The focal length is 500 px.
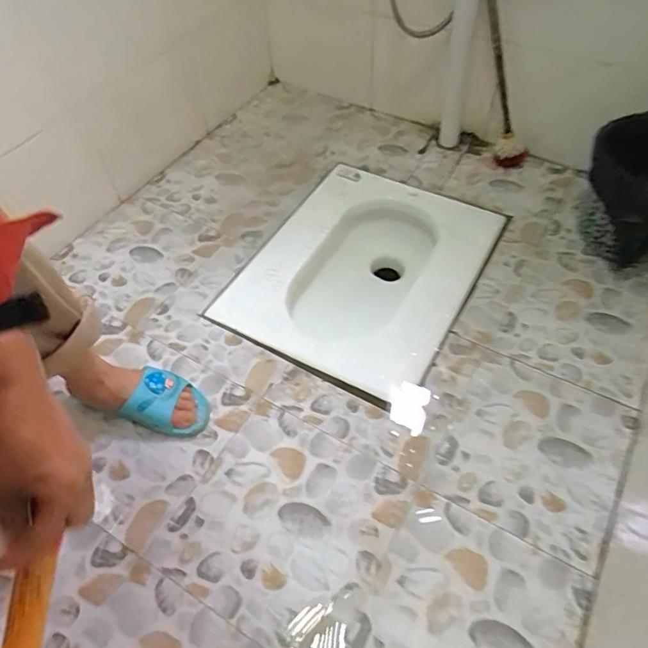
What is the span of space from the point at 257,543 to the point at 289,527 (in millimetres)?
52

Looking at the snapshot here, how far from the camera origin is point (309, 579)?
70.3cm

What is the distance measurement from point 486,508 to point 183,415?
1.638 feet

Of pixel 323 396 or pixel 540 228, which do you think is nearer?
pixel 323 396

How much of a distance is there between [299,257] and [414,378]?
38.9cm

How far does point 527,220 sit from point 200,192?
777mm

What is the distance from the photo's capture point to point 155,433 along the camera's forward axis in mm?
845

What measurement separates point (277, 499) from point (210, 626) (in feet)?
0.612

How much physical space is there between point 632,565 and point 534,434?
0.715 feet

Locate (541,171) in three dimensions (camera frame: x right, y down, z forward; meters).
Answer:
(0.529, -0.370, 1.230)

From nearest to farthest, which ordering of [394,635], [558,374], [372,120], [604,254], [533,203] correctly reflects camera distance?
[394,635]
[558,374]
[604,254]
[533,203]
[372,120]

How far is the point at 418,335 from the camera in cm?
99.4

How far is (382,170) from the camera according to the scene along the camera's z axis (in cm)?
128.3

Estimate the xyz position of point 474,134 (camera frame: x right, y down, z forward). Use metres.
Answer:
(0.386, -0.489, 1.299)

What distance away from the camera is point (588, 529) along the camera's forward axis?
0.722 meters

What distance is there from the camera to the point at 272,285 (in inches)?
42.32

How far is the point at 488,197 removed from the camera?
3.881 ft

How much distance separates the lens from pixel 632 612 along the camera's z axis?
65.1cm

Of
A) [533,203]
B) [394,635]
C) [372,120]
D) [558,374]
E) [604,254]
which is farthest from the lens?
[372,120]

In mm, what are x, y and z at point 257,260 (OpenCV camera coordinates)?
(-147, -140, 1118)

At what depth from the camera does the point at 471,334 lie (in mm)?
964

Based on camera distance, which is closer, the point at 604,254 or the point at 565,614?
the point at 565,614

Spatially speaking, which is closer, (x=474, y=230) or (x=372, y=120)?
(x=474, y=230)
